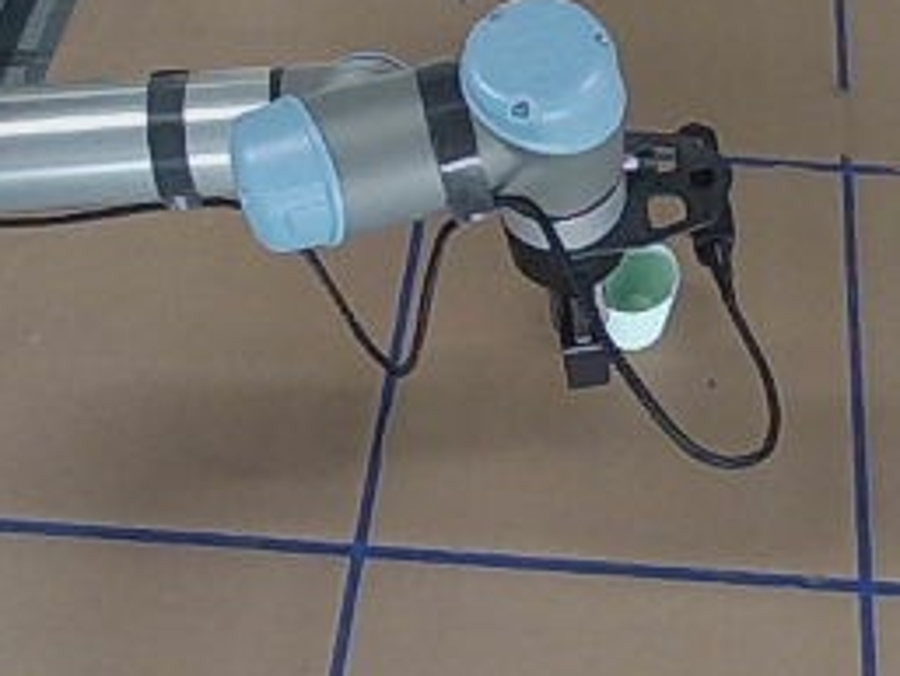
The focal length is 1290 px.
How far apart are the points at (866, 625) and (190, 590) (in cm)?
52.3
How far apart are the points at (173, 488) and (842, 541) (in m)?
0.543
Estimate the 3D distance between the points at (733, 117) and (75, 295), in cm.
63.3
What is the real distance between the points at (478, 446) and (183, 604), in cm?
25.6
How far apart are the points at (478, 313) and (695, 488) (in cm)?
24.9
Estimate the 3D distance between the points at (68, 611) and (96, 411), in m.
0.168
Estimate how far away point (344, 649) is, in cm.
97.9
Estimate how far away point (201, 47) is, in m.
1.326
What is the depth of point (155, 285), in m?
1.161
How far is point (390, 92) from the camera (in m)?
0.631
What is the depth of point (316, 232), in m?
0.631
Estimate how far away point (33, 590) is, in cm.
100.6
